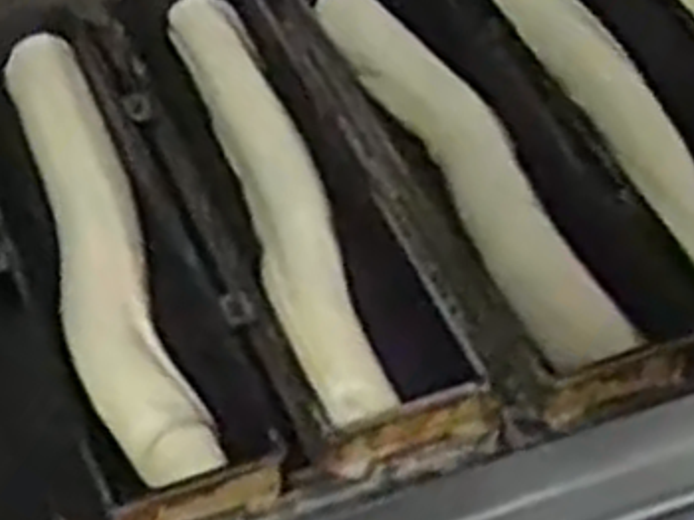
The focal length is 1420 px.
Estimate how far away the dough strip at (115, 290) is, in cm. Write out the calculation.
Edge pixels: (21, 43), (176, 485)
Physical span: about 26.7 cm
Span in the image = sqrt((176 - 21)^2 + (485 - 43)^2) = 468 px
Depth = focal length * physical span / span in the image = 1420 * 26.7 / 468 = 81.0 cm
